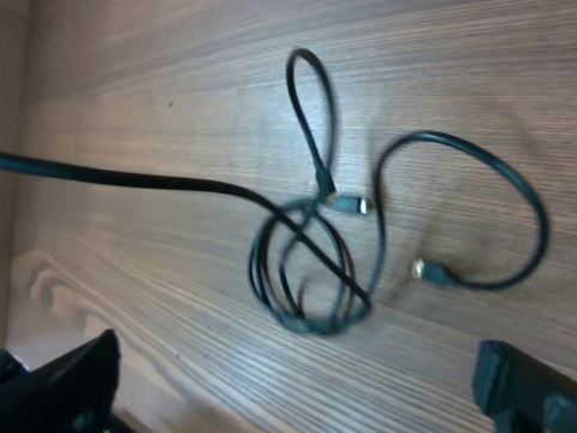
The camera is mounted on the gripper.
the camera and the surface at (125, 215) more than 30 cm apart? yes
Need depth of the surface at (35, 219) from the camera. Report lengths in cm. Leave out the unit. 74.6
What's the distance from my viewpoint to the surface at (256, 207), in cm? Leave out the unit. 39.7
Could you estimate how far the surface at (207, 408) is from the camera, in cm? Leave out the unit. 44.1
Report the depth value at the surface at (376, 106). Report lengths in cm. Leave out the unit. 31.7
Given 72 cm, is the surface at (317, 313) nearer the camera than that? yes
